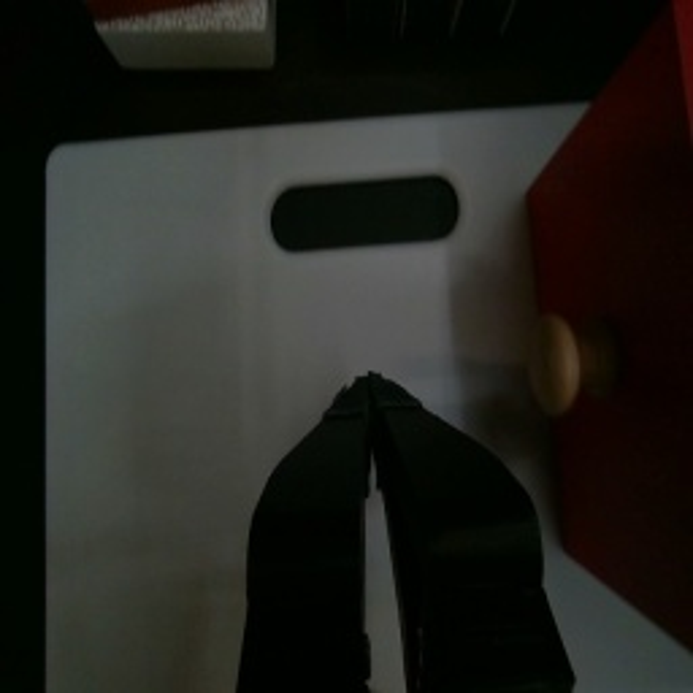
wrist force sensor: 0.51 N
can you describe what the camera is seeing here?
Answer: it's a dim view looking down past a dark, closed gripper at a white board with a rounded slot in it. a red box-like thing with a round wooden knob is on the right. part of a pale and red object shows at the top left, and the background is very dark.
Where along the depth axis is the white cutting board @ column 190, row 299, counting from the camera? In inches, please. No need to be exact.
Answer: 8 in.
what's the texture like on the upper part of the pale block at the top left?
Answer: it looks rough and bumpy, like lots of little bristles or fibers.
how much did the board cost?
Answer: can't tell that from a photo
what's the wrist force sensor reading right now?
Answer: the wrist force sensor reads 0.51 N.
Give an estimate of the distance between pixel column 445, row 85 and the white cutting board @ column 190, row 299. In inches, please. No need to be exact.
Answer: 6 in.
